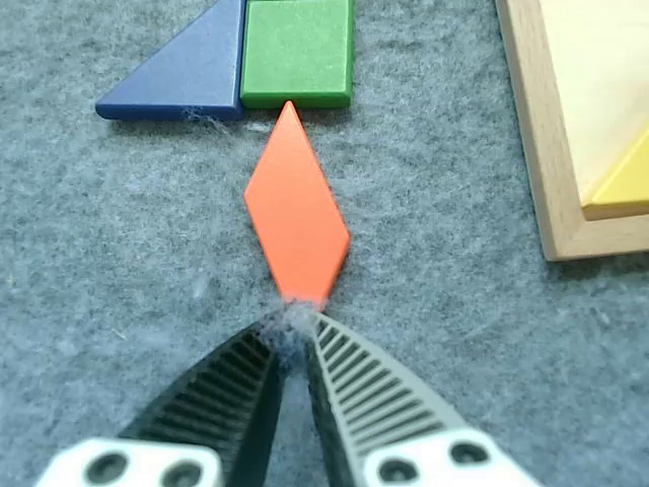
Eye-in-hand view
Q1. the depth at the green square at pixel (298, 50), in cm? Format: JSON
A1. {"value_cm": 14.2}

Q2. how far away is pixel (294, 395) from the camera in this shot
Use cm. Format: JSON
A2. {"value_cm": 13.2}

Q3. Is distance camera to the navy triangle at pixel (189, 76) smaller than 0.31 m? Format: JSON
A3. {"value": true}

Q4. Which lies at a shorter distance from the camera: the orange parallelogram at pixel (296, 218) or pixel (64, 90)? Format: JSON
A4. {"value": "orange parallelogram at pixel (296, 218)"}

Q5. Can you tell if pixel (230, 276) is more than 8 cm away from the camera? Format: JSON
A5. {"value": true}

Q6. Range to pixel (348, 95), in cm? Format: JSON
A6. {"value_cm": 13.9}

